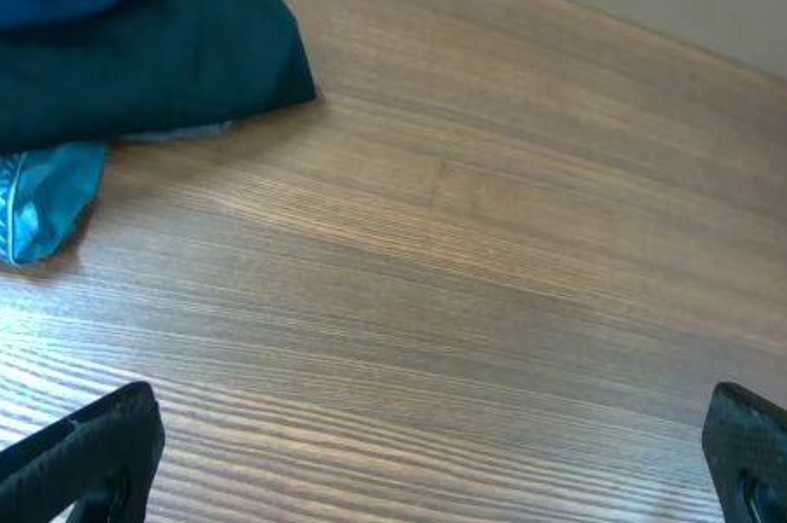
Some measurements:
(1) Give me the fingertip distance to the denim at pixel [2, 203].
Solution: Approx. 12.8 inches.
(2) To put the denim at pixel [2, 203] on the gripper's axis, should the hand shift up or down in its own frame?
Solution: Down.
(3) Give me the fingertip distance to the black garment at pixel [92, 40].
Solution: Approx. 13.7 inches.
